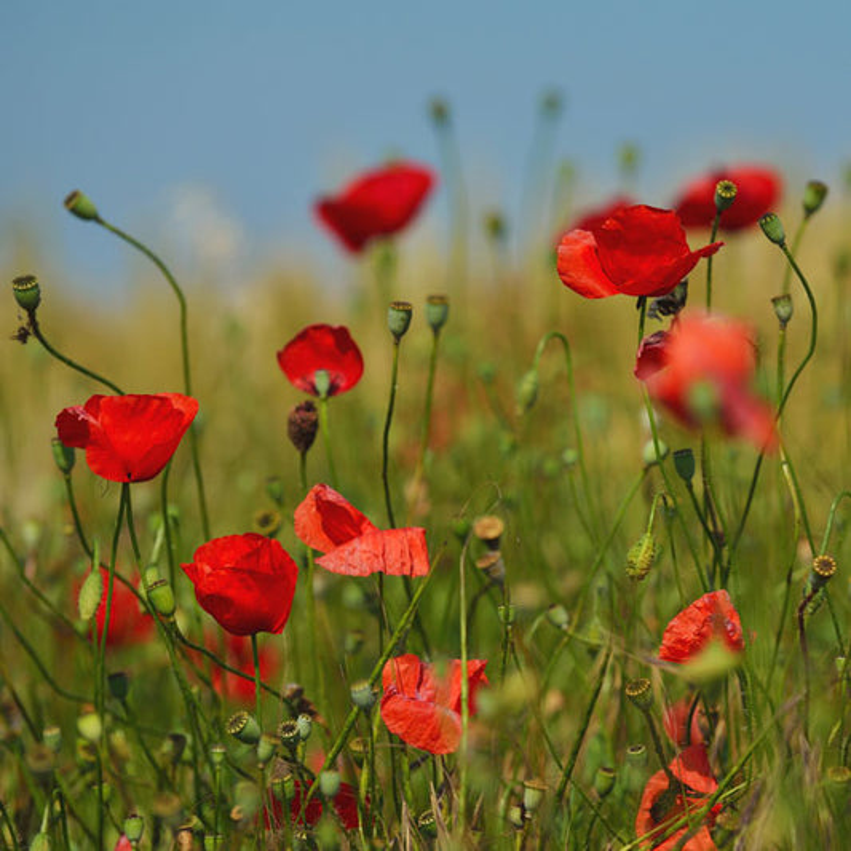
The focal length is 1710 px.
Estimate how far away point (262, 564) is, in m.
0.636
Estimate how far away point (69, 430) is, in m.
0.650
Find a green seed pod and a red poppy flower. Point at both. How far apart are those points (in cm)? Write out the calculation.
Green seed pod: pixel (90, 594), depth ~ 66.8 cm
Red poppy flower: pixel (628, 254), depth ~ 64.2 cm
Gap in the image plane ~ 24.5 cm
Depth gap = 66.8 - 64.2 = 2.6 cm
Distance = sqrt(gap in the image plane**2 + depth gap**2) = sqrt(24.5**2 + 2.6**2) = 24.6 cm
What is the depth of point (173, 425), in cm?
64.9
